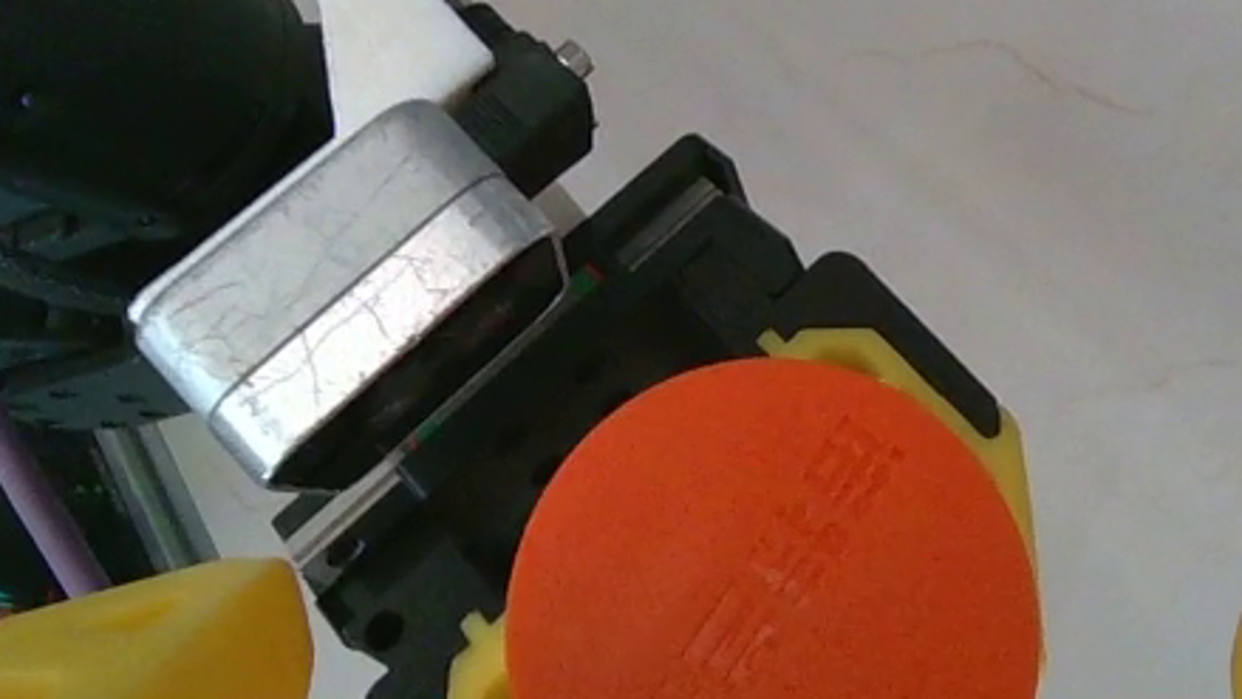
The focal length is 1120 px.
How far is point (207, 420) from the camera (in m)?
0.117
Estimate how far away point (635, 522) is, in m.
0.103
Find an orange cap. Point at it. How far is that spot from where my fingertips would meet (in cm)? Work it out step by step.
Where the fingertips would meet: at (771, 615), depth ~ 9.4 cm
Orange cap: at (776, 643), depth ~ 9.9 cm
Forward = object depth - fingertip depth = 9.9 - 9.4 = 0.5 cm
Right of the fingertips ~ 0.1 cm
Down from the fingertips ~ 0.4 cm
Straight-line distance = sqrt(forward**2 + right**2 + down**2) = sqrt(0.5**2 + 0.1**2 + 0.4**2) = 0.6 cm
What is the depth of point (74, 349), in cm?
24.1
